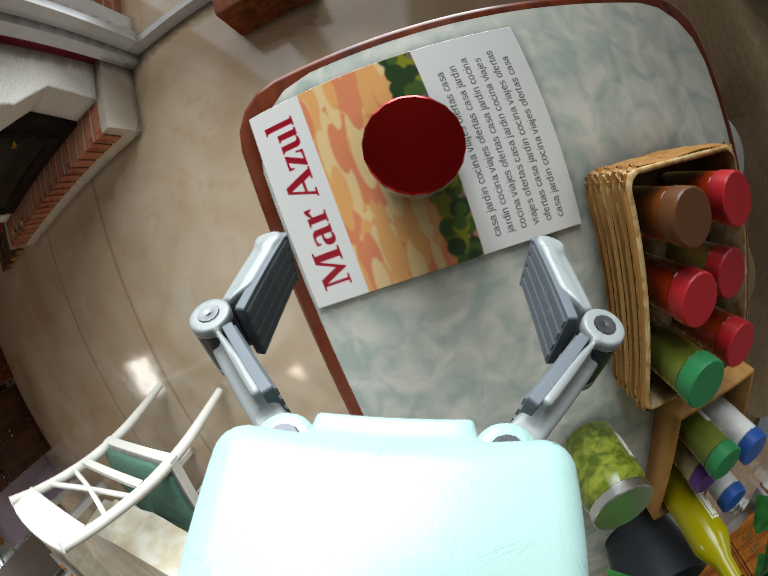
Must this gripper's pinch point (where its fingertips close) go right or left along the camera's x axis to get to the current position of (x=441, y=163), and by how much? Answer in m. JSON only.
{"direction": "right", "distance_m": 0.027}

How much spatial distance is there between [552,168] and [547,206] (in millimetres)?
38

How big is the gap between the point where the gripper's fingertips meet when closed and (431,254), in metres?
0.183

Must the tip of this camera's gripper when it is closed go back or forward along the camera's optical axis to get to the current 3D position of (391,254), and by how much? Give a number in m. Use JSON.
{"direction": "forward", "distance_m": 0.183}

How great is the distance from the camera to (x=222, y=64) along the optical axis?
3.159 ft

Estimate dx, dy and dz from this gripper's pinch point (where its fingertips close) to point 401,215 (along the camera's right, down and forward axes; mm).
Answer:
(6, -54, 173)

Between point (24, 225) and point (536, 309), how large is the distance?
2.169 m

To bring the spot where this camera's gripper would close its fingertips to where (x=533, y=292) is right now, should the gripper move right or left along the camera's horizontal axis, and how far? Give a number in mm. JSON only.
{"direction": "right", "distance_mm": 47}

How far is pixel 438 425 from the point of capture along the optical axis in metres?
0.061

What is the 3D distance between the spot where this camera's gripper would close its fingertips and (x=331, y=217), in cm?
19.7

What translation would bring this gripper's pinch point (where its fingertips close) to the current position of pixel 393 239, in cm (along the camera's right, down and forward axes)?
(-0.1, -3.2, 17.9)

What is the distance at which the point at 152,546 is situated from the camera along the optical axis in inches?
29.21

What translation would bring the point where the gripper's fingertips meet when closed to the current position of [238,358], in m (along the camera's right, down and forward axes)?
(-0.050, 0.032, -0.050)

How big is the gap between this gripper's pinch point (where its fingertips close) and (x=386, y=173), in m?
0.095

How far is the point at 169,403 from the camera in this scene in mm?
1396

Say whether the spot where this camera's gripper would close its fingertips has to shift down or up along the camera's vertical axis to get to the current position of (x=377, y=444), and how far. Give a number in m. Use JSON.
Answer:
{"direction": "down", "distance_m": 0.041}

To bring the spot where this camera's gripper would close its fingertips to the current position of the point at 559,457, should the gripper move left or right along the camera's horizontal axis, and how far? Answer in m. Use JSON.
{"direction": "right", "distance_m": 0.021}

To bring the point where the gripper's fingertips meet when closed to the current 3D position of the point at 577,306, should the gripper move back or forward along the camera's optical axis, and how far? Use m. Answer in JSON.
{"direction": "back", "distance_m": 0.041}

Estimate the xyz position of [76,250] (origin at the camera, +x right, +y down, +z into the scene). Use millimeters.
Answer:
(-1607, -196, 1240)

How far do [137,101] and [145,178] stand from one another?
1.190ft
